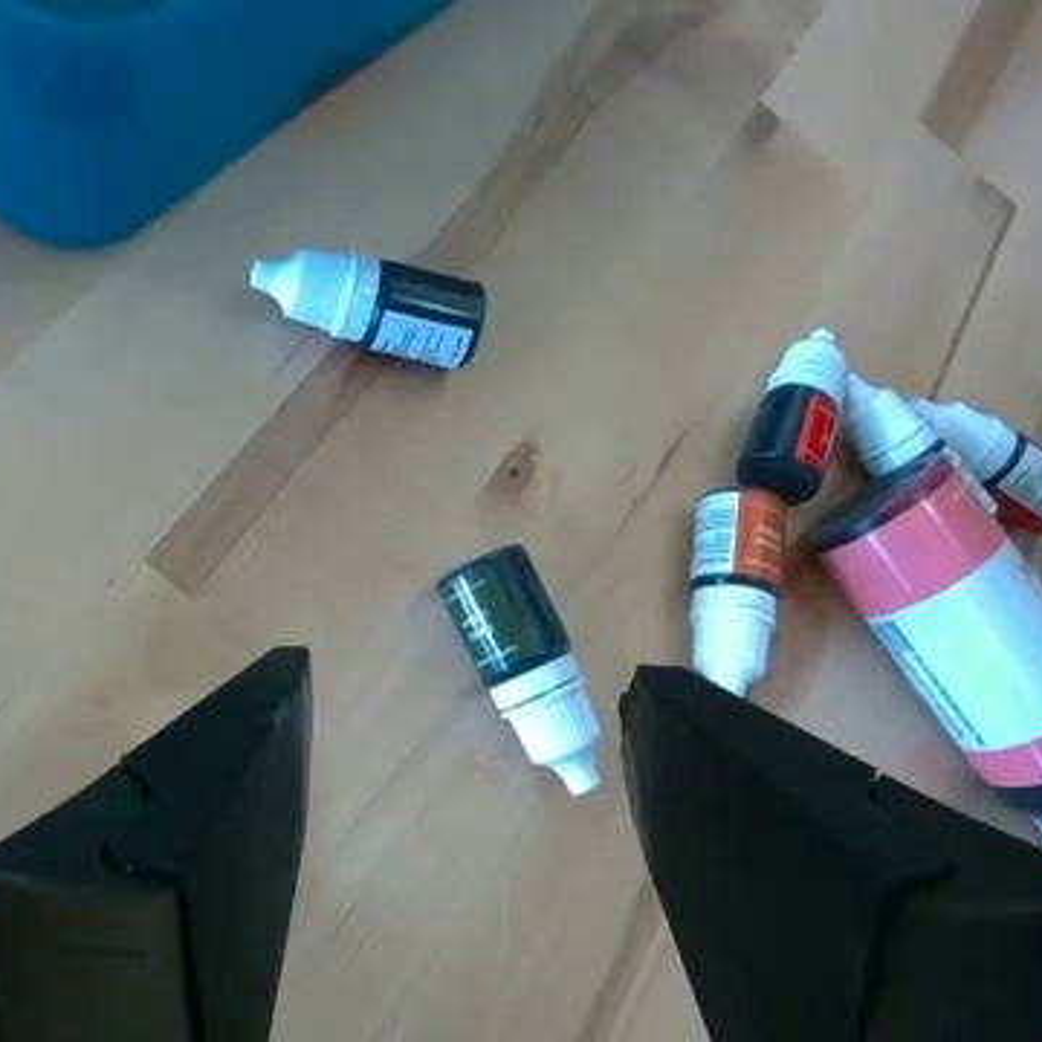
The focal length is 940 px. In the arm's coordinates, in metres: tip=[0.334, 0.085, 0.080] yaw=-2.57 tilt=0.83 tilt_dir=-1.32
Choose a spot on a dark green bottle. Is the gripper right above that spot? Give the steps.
Dark green bottle: pixel (519, 658)
Going straight down, the gripper lands at: (319, 790)
Error right in the image ≈ 0.034 m
Error up in the image ≈ 0.023 m
Image right, in the arm's axes = (cos(yaw), sin(yaw)) = (cos(-2.57), sin(-2.57)) = (-0.841, -0.541)
Image up, in the arm's axes = (-sin(yaw), cos(yaw)) = (0.541, -0.841)
Move = error right × image right + error up × image up = 0.034 × (-0.841, -0.541) + 0.023 × (0.541, -0.841) = (-0.016, -0.038) m
New position = tip + move = (0.334, 0.085) + (-0.016, -0.038) = (0.318, 0.047) m
Length of the move = √((-0.016)² + (-0.038)²) = 0.041 m
Lined up (within 0.02 m)? 0.041 ≥ 0.02, so no
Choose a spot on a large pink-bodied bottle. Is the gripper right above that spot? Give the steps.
Large pink-bodied bottle: pixel (982, 644)
Going straight down, the gripper lands at: (319, 790)
Error right in the image ≈ 0.134 m
Error up in the image ≈ 0.030 m
Image right, in the arm's axes = (cos(yaw), sin(yaw)) = (cos(-2.57), sin(-2.57)) = (-0.841, -0.541)
Image up, in the arm's axes = (-sin(yaw), cos(yaw)) = (0.541, -0.841)
Move = error right × image right + error up × image up = 0.134 × (-0.841, -0.541) + 0.030 × (0.541, -0.841) = (-0.096, -0.098) m
New position = tip + move = (0.334, 0.085) + (-0.096, -0.098) = (0.238, -0.013) m
Length of the move = √((-0.096)² + (-0.098)²) = 0.137 m
Lined up (within 0.02 m)? 0.137 ≥ 0.02, so no
